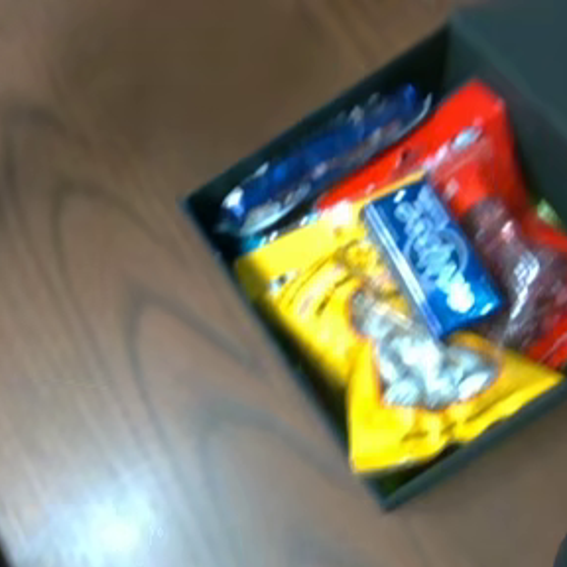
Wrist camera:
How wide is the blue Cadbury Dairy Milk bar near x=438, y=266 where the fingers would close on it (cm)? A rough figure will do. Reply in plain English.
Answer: Around 4cm across.
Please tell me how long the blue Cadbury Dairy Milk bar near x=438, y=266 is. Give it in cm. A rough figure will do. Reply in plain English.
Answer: Best guess, 8cm.
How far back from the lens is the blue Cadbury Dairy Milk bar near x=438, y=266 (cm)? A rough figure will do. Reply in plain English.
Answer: I'd say 31cm.
